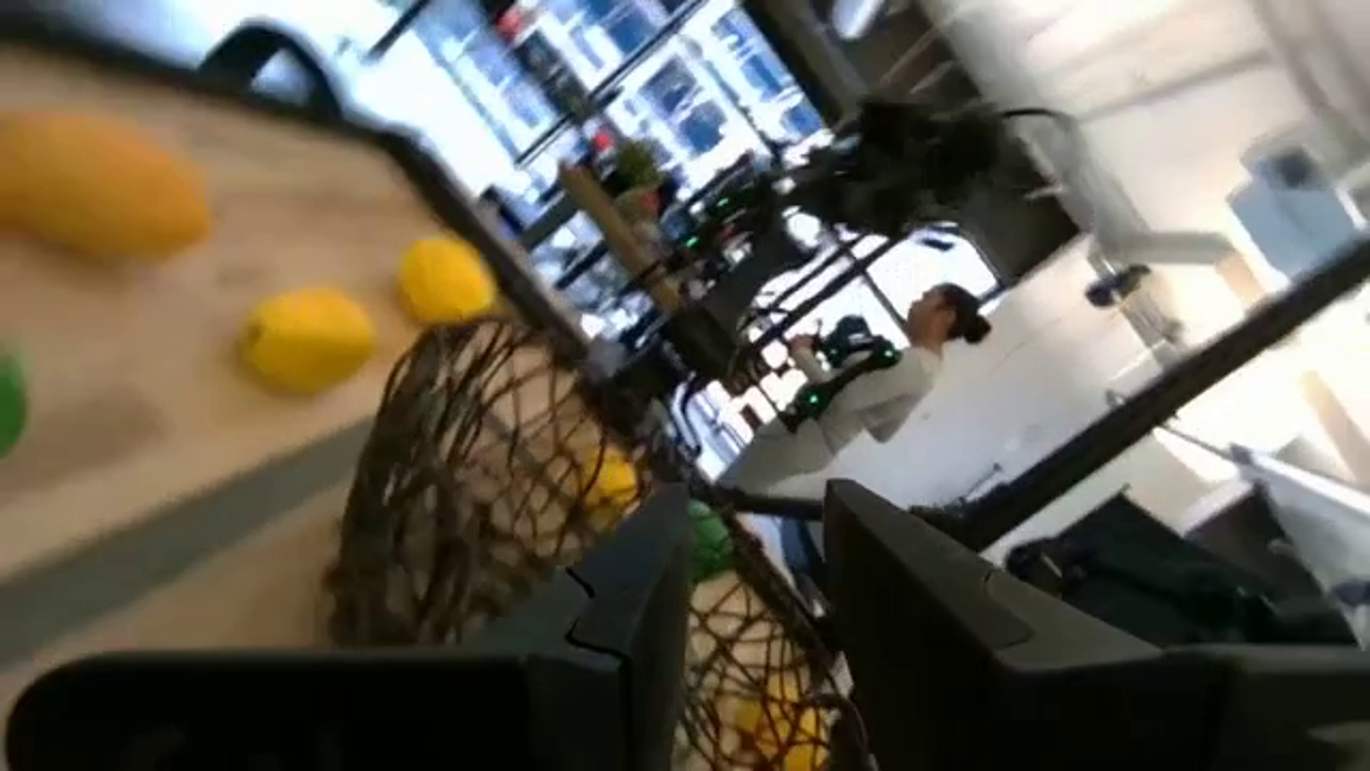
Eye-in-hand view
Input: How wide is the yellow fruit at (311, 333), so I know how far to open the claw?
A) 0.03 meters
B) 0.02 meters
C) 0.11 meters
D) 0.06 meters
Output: D
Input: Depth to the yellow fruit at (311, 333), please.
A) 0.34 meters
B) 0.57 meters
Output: A
